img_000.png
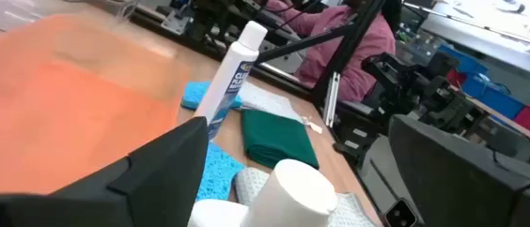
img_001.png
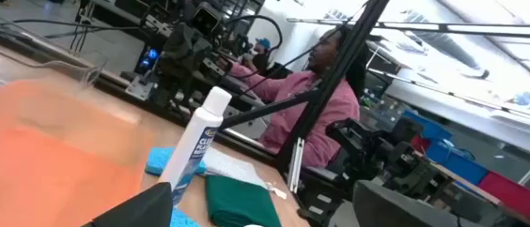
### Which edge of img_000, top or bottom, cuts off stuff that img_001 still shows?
Top.

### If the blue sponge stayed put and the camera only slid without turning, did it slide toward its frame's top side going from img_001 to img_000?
No.

